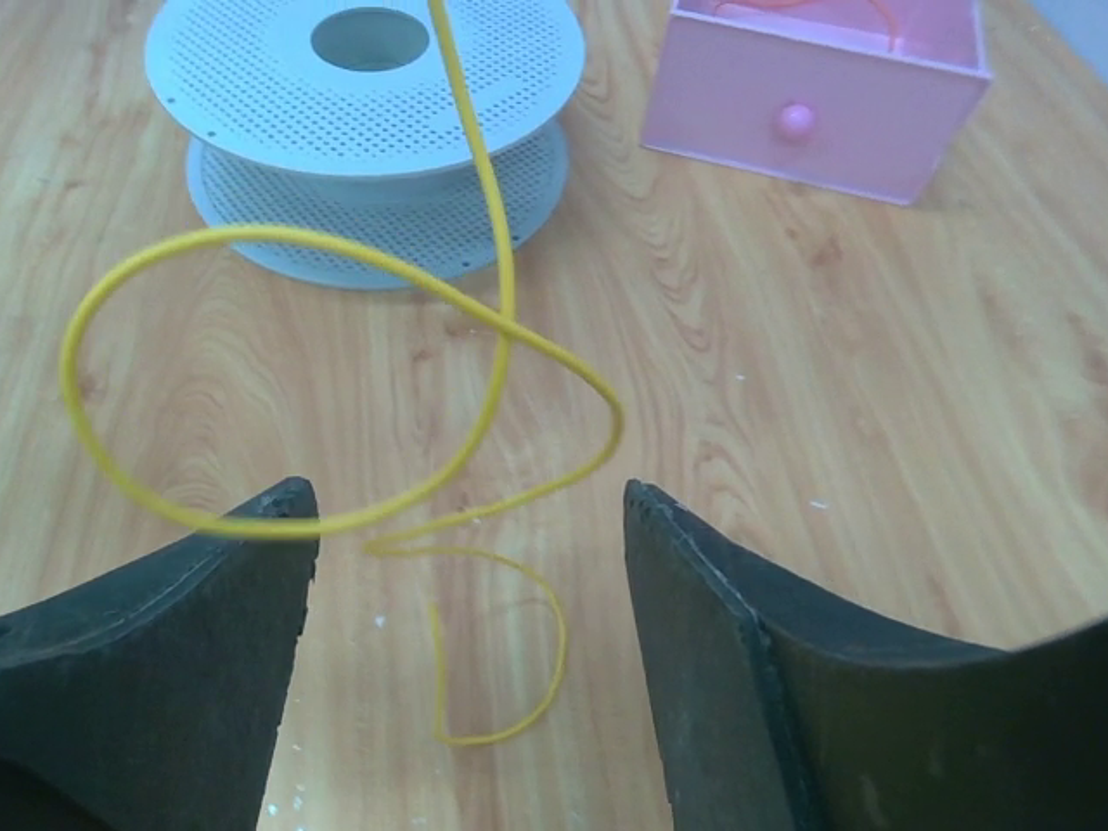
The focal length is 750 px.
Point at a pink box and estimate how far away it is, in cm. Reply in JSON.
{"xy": [795, 99], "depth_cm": 36.5}
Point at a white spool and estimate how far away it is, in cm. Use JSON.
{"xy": [300, 82], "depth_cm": 31.8}
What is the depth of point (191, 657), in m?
0.088
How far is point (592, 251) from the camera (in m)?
0.364
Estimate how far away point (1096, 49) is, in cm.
47.8
